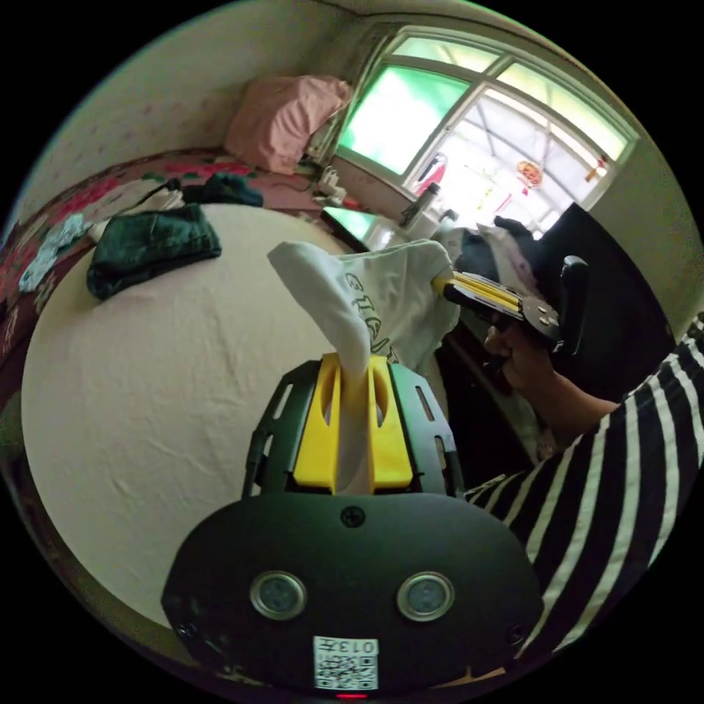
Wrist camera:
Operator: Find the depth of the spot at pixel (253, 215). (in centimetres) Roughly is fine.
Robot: About 46 cm.
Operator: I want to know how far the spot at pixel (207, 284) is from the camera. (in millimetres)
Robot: I'd say 297 mm.
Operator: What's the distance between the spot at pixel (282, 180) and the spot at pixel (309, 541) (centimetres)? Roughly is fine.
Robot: It's about 130 cm.
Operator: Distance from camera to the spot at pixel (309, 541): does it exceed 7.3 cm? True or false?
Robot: false
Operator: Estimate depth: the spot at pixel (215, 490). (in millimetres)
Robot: That's 174 mm.
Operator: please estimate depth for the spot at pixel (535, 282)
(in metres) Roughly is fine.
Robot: It's roughly 0.34 m from the lens.
